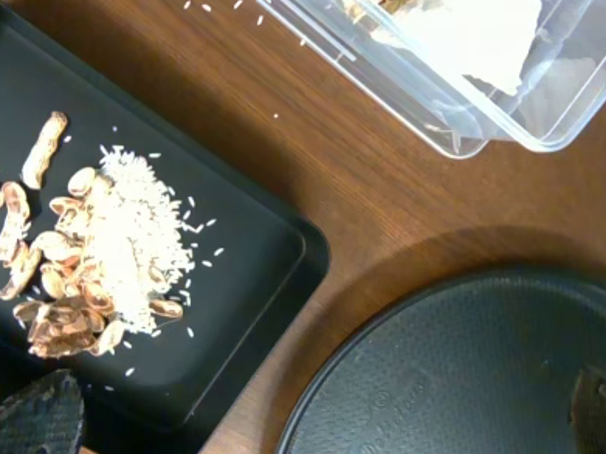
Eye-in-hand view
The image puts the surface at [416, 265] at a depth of 0.365 m.
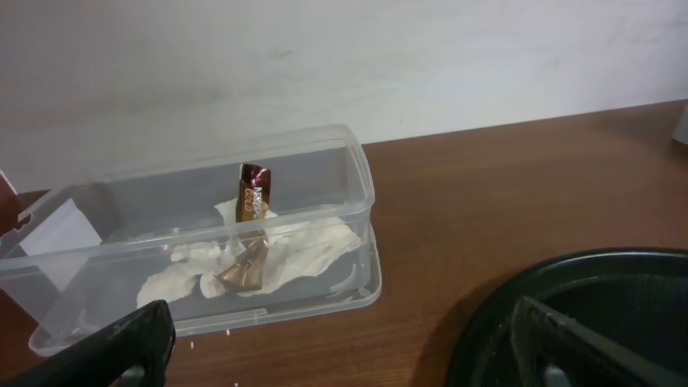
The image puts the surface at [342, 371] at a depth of 0.262 m.
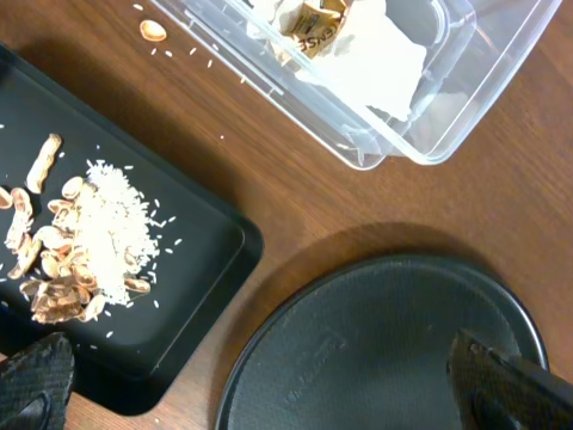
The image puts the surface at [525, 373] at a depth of 0.073 m.
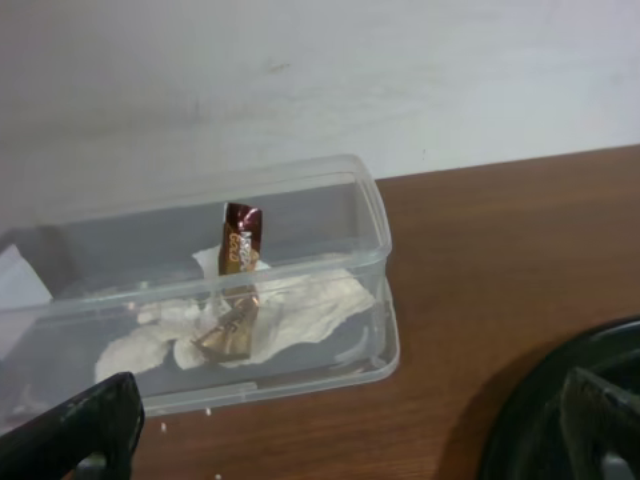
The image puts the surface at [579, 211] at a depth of 0.466 m.
